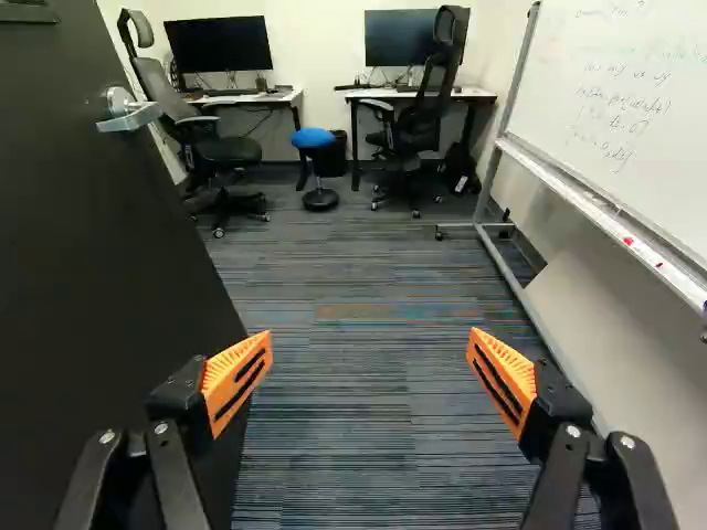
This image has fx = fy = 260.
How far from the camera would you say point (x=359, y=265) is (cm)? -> ~168.0 centimeters
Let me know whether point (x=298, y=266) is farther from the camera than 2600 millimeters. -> nope
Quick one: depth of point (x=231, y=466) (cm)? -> ~81.1 centimeters
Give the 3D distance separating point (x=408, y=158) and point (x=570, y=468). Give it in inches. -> ~88.7 inches
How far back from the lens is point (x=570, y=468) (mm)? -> ~88 millimeters
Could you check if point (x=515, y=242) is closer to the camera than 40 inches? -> nope
